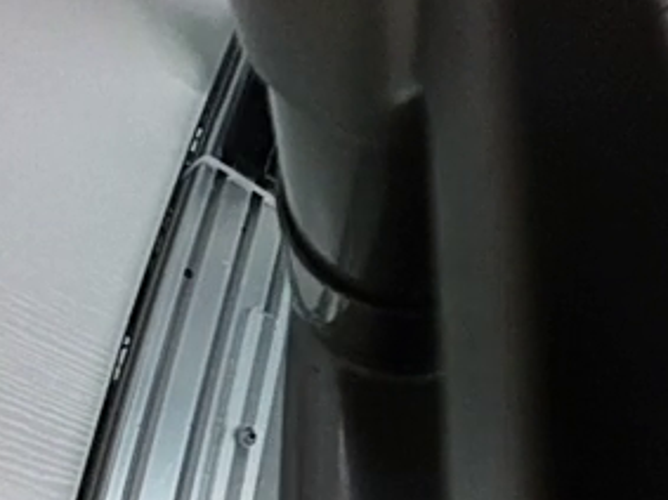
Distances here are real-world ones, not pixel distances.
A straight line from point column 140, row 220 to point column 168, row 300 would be 0.055 m long.
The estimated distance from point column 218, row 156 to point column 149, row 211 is 0.069 m.
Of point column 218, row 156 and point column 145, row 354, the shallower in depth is point column 145, row 354.
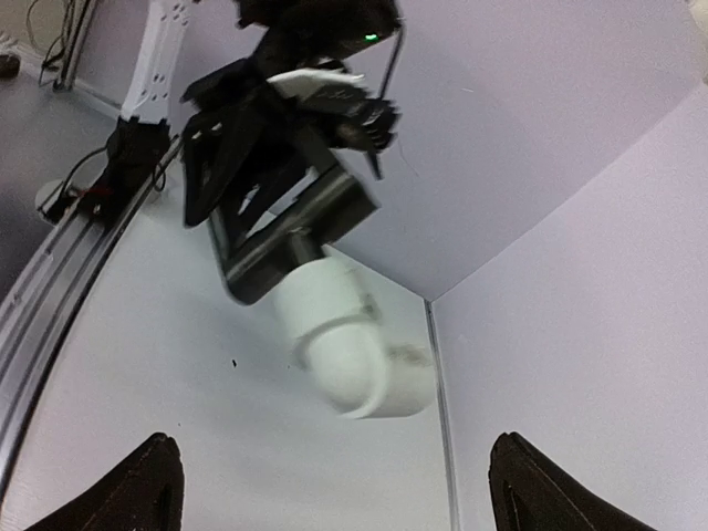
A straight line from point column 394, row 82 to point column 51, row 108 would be 0.662 m long.
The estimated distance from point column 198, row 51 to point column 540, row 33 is 0.628 m.
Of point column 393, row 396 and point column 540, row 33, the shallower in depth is point column 393, row 396.
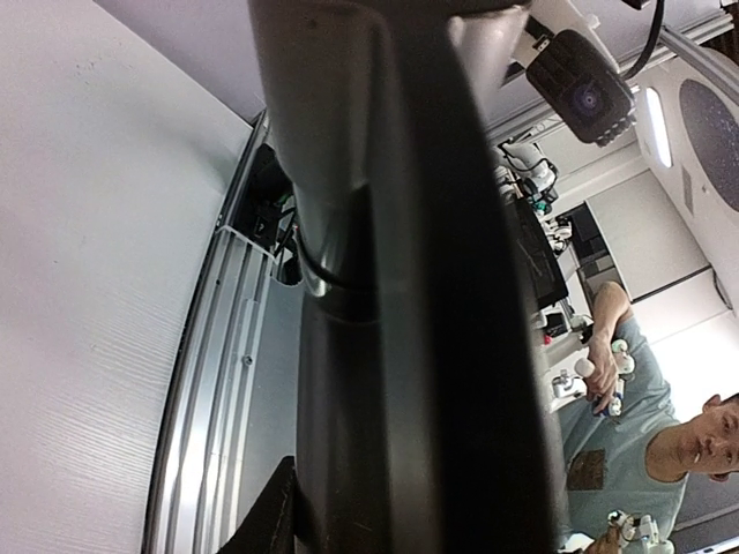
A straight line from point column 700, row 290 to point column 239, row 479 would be 4.951 m long.
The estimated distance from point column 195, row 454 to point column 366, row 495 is 0.361 m.
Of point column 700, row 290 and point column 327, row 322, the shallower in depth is point column 327, row 322.
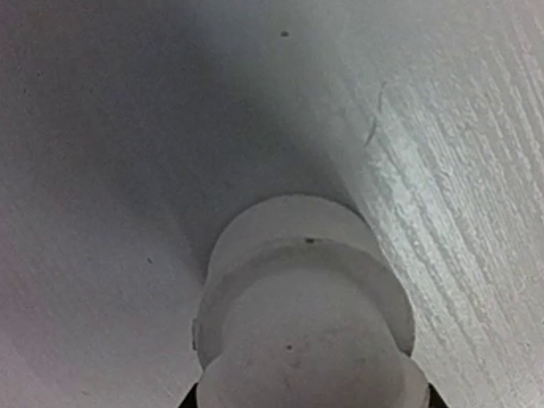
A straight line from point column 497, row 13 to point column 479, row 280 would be 0.060 m long.
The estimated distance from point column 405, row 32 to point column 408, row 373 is 0.063 m.
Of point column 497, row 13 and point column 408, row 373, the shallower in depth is point column 408, row 373.
